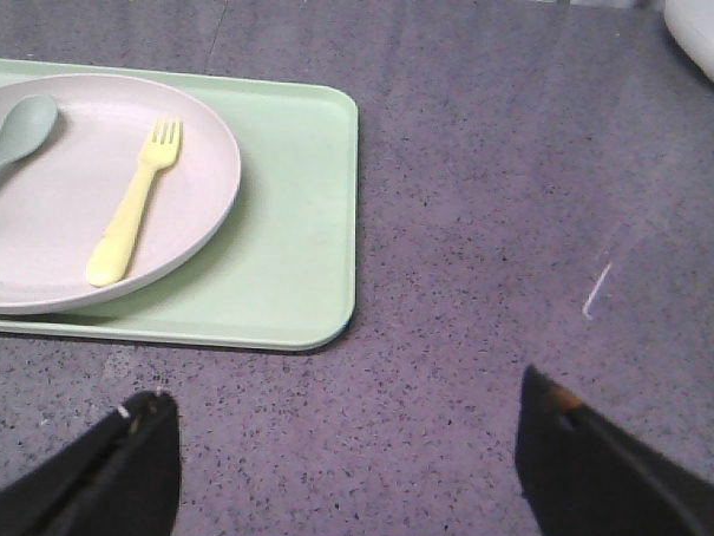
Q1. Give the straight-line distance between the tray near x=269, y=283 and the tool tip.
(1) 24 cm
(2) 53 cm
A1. (1)

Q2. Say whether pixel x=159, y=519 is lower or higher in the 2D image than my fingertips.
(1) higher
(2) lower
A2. (2)

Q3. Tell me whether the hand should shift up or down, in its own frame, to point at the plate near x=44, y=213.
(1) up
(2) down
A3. (2)

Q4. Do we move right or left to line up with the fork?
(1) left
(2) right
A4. (1)

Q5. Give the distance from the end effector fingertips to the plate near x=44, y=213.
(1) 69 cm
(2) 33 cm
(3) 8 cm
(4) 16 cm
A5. (2)

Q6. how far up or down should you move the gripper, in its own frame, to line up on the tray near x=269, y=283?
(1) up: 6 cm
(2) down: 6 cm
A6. (2)

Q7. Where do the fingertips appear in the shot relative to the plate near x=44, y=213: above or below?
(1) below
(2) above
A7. (1)

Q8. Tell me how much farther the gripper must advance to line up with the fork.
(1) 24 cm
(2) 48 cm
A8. (1)

